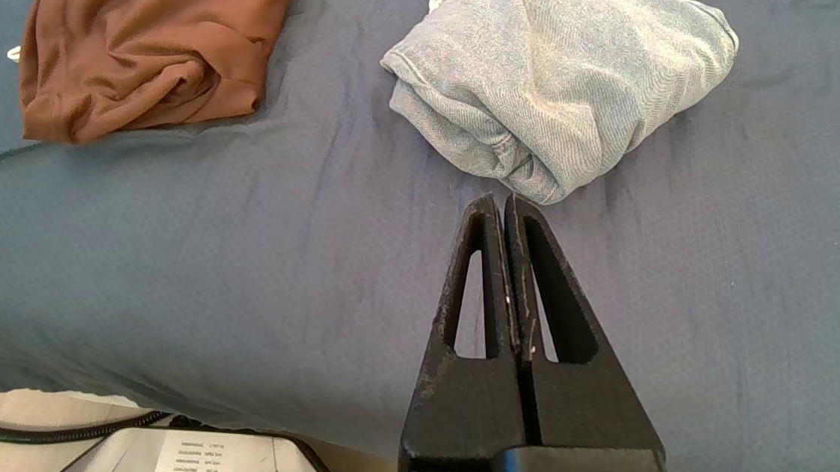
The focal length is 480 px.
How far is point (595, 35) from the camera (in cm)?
34.4
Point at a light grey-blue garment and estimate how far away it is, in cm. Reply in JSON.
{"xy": [561, 68], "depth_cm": 33.3}
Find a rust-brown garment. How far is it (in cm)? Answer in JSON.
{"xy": [149, 39], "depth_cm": 40.9}
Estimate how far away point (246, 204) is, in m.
0.378
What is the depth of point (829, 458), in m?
0.322
